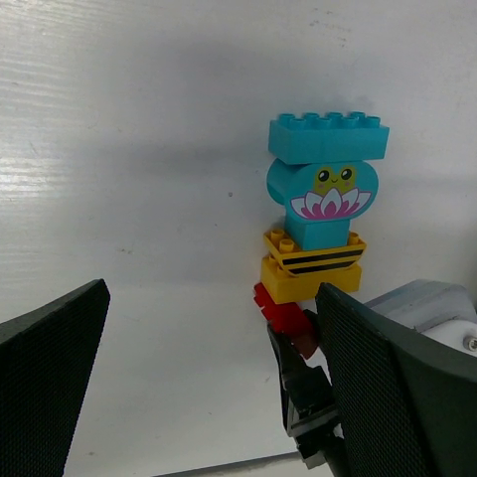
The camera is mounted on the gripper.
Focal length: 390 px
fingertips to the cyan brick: 4.5 in.
